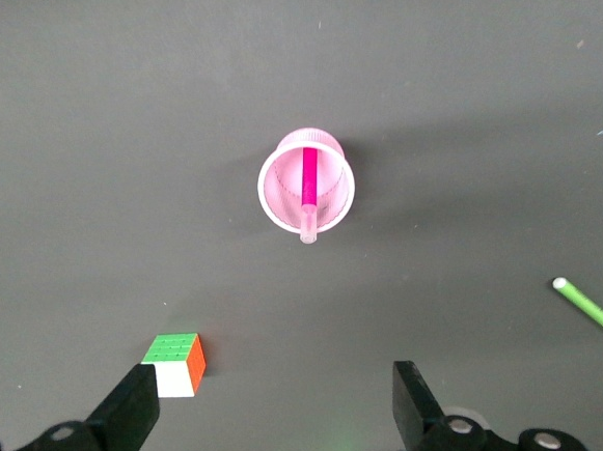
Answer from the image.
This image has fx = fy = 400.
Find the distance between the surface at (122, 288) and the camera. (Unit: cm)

about 53.5 cm

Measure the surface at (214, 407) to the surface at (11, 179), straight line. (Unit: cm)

about 41.8 cm

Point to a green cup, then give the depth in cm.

can't see any green cup

